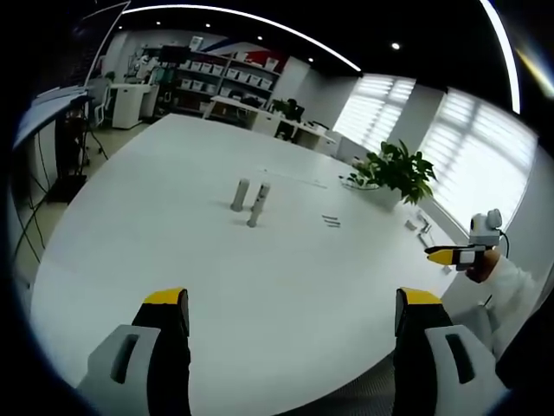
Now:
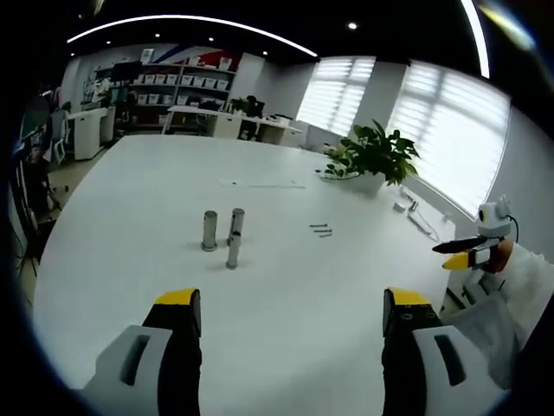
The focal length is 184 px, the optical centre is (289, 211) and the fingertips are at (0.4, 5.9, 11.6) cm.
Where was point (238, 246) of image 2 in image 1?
[259, 211]
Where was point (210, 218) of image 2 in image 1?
[243, 185]
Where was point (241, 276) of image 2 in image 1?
[258, 235]
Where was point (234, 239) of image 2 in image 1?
[257, 203]
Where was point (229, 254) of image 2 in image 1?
[251, 216]
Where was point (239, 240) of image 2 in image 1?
[261, 206]
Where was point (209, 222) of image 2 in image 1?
[242, 187]
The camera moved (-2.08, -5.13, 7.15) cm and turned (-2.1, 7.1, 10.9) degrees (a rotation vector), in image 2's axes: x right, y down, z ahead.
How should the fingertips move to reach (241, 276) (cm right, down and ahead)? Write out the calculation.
Same point in image 1: (258, 235)
Lens distortion: too large to triangulate
Depth by eye ~ 25.1 cm
Right of the camera ~ -7.0 cm
Down from the camera ~ 9.5 cm
From the fingertips = (right, down, depth) - fingertips = (-7.0, 9.5, 25.1) - (0.4, 5.9, 11.6) = (-7.4, 3.6, 13.5) cm
Between the fingers? no
